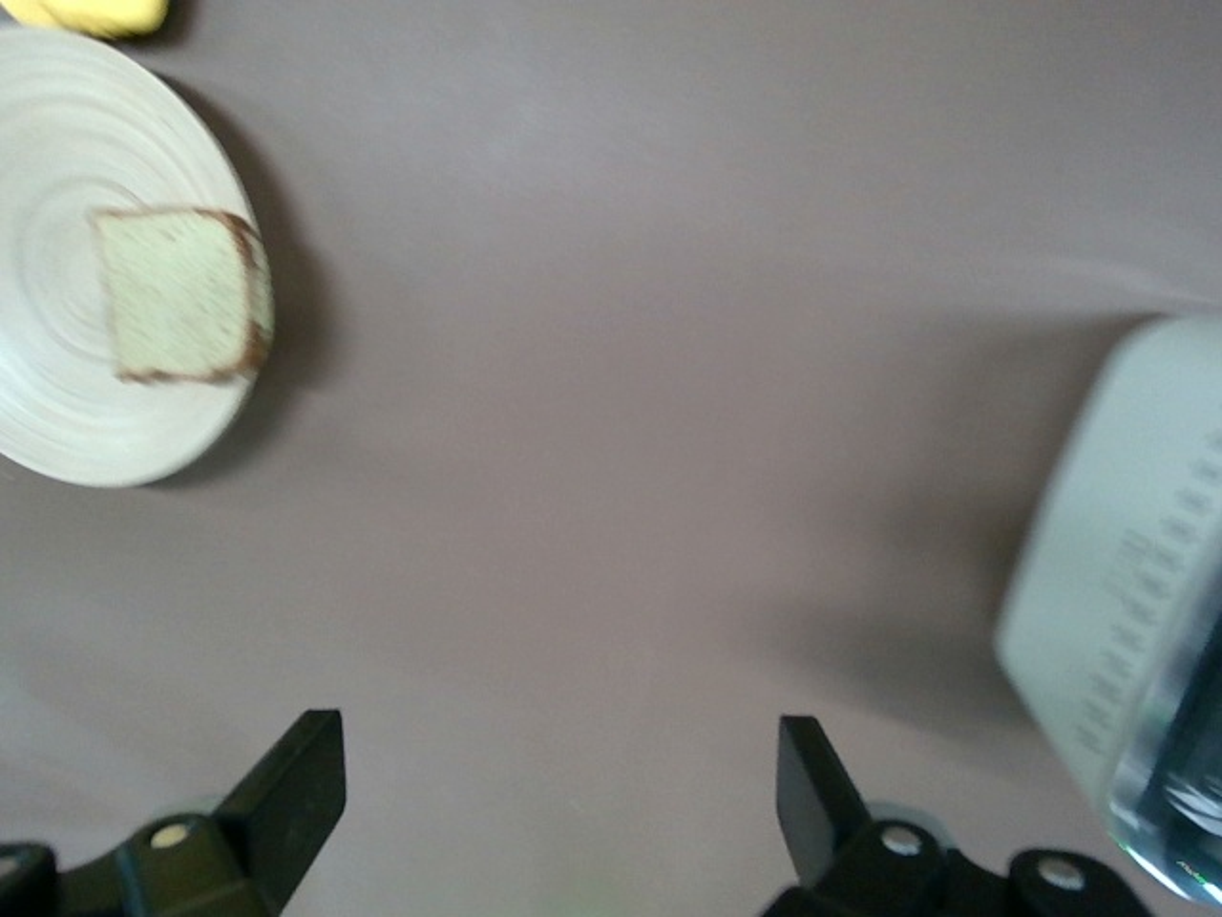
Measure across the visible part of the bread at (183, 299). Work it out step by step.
Physical size ≈ 11.0 cm
Endpoints: (181, 208), (186, 378)
Apparent size = sqrt((186 - 181)^2 + (378 - 208)^2) = 170 px
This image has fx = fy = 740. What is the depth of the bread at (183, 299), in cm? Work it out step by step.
Distance from the camera = focal length * physical size / apparent size = 740 * 11.0 / 170 = 47.9 cm
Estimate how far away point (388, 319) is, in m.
0.505
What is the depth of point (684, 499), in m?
0.495
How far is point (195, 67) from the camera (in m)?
0.493
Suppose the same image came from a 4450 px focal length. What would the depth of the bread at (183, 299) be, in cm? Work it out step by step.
Distance from the camera = focal length * physical size / apparent size = 4450 * 11.0 / 170 = 287.9 cm
